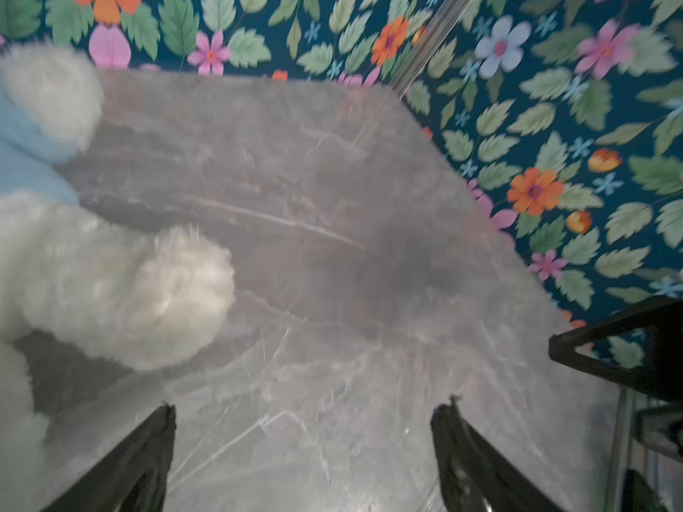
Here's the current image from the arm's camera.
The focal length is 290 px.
the white plush bear sideways distance from gripper: left by 143mm
depth reading for the white plush bear: 142mm
the white plush bear vert. offset from the tool axis, wrist cam: up by 22mm
